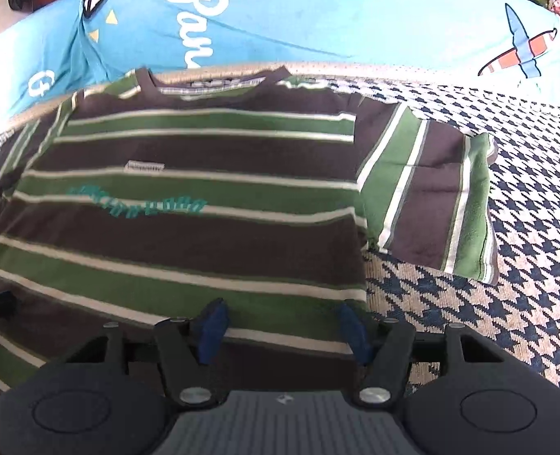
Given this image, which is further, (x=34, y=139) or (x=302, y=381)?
(x=34, y=139)

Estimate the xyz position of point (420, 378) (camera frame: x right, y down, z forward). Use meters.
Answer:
(0.075, 0.081, 0.137)

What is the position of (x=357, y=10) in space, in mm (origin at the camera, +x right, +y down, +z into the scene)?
(98, -280, 309)

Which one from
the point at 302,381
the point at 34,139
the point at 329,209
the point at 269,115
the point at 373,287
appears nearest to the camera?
the point at 302,381

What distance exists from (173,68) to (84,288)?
31.3cm

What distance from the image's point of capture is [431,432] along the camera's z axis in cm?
4.1

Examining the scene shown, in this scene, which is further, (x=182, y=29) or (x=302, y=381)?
(x=182, y=29)

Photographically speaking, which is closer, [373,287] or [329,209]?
[373,287]

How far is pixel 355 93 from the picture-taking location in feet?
0.954

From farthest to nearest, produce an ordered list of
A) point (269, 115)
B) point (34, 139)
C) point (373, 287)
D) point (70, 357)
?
point (34, 139) > point (269, 115) > point (373, 287) > point (70, 357)

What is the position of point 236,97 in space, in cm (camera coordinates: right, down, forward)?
(-4.6, -13.6, 29.5)

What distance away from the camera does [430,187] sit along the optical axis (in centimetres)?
21.4

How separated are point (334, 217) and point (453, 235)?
8.6 cm

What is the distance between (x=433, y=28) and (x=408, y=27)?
0.125 ft

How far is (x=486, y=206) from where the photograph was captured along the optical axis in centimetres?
18.8

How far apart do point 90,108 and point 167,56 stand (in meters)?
0.125

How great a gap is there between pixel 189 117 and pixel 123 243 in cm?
14.4

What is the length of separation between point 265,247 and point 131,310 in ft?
0.313

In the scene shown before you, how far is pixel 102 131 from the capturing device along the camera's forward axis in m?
0.281

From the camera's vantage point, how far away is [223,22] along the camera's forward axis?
324mm

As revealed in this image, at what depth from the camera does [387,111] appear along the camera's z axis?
0.884 ft

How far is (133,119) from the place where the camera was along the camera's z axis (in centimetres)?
28.6

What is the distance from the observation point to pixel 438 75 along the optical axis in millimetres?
337
